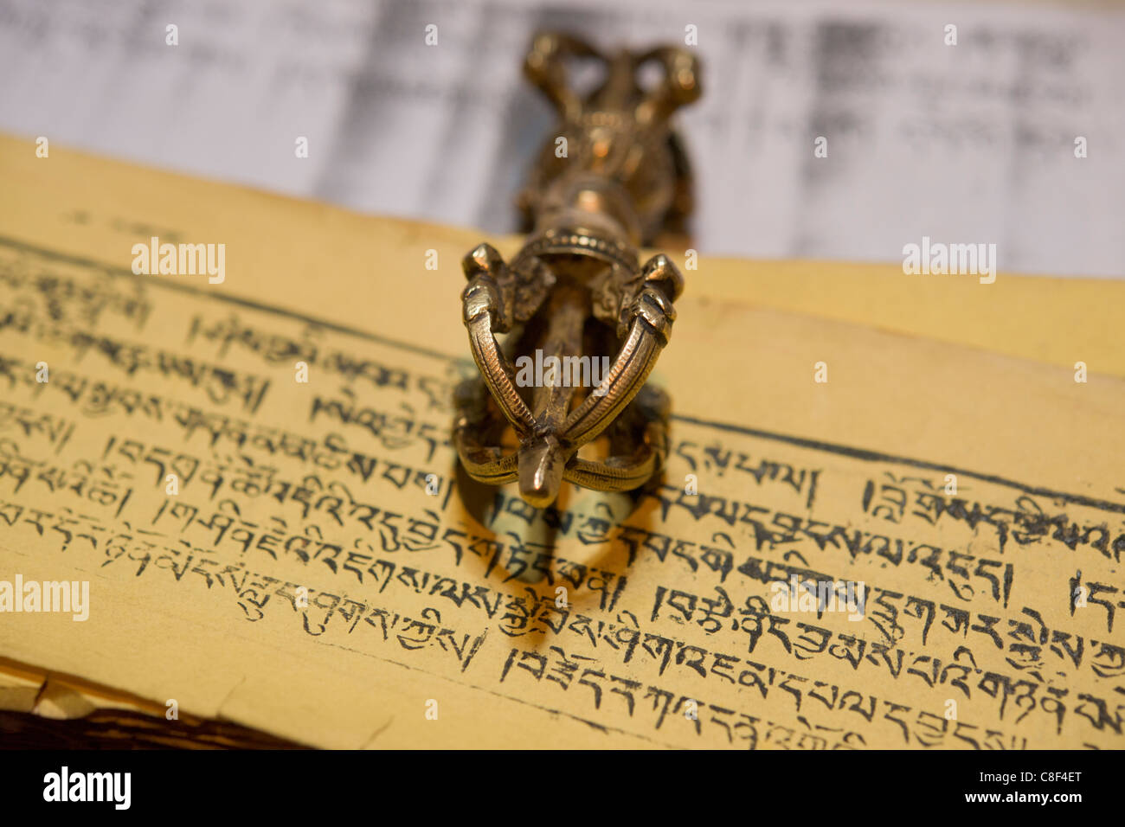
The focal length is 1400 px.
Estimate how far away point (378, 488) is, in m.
0.254
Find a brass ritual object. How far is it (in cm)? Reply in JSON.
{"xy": [581, 284], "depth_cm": 24.9}
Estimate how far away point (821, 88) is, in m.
0.324
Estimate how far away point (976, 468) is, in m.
0.251
